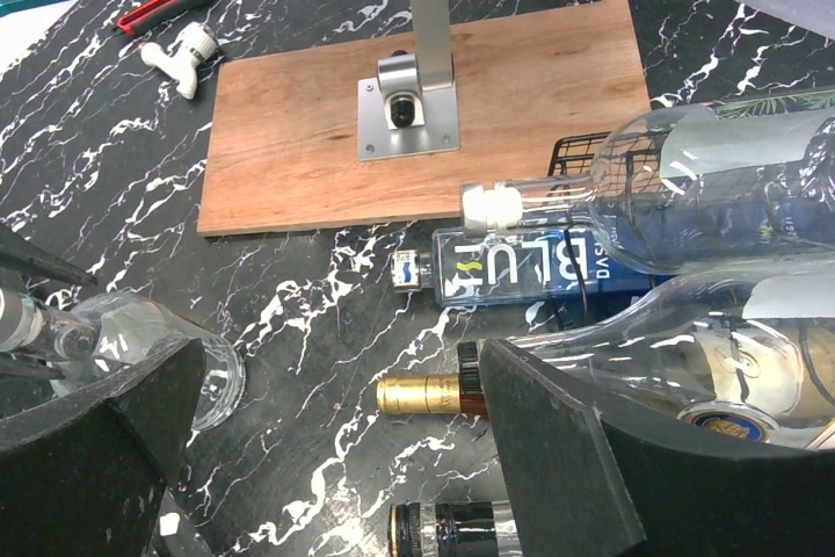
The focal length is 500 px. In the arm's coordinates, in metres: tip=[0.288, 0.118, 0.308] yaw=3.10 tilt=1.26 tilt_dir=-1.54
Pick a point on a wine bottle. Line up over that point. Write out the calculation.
Wine bottle: at (706, 190)
Spot straight below the gripper: (422, 434)
Error right in the picture: about 0.161 m
Error up in the picture: about 0.094 m
Picture right, in the arm's axes = (cos(yaw), sin(yaw)) = (cos(3.10), sin(3.10)) = (-0.999, 0.042)
Picture up, in the arm's axes = (-sin(yaw), cos(yaw)) = (-0.042, -0.999)
Move = error right * picture right + error up * picture up = 0.161 * (-0.999, 0.042) + 0.094 * (-0.042, -0.999) = (-0.165, -0.087) m
Target = tip + move = (0.288, 0.118) + (-0.165, -0.087) = (0.123, 0.031) m
Length of the move = sqrt((-0.165)^2 + (-0.087)^2) = 0.187 m
Lined up before moving (within 0.02 m)? 0.187 >= 0.02, so no
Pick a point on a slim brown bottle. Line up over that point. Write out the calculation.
Slim brown bottle: at (447, 393)
Spot straight below the gripper: (422, 434)
Error right in the picture: about 0.023 m
Error up in the picture: about 0.024 m
Picture right, in the arm's axes = (cos(yaw), sin(yaw)) = (cos(3.10), sin(3.10)) = (-0.999, 0.042)
Picture up, in the arm's axes = (-sin(yaw), cos(yaw)) = (-0.042, -0.999)
Move = error right * picture right + error up * picture up = 0.023 * (-0.999, 0.042) + 0.024 * (-0.042, -0.999) = (-0.024, -0.023) m
Target = tip + move = (0.288, 0.118) + (-0.024, -0.023) = (0.264, 0.095) m
Length of the move = sqrt((-0.024)^2 + (-0.023)^2) = 0.033 m
Lined up before moving (within 0.02 m)? 0.033 >= 0.02, so no
